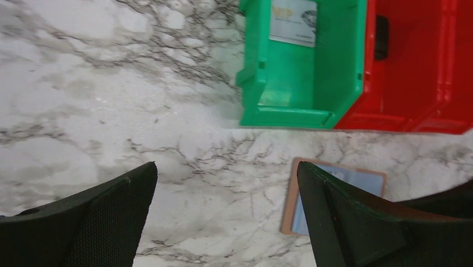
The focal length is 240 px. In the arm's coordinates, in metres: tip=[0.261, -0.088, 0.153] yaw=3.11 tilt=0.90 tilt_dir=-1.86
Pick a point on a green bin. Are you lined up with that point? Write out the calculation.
Green bin: at (299, 80)
Going straight down, the gripper lands at: (193, 150)
Gap right in the picture ≈ 0.138 m
Gap up in the picture ≈ 0.090 m
Picture right, in the arm's axes = (cos(yaw), sin(yaw)) = (cos(3.11), sin(3.11)) = (-1.000, 0.032)
Picture up, in the arm's axes = (-sin(yaw), cos(yaw)) = (-0.032, -1.000)
Move = gap right · picture right + gap up · picture up = 0.138 · (-1.000, 0.032) + 0.090 · (-0.032, -1.000) = (-0.141, -0.086) m
Goal = tip + move = (0.261, -0.088) + (-0.141, -0.086) = (0.120, -0.174) m
Distance to move = √((-0.141)² + (-0.086)²) = 0.165 m
Lined up (within 0.02 m)? 0.165 ≥ 0.02, so no
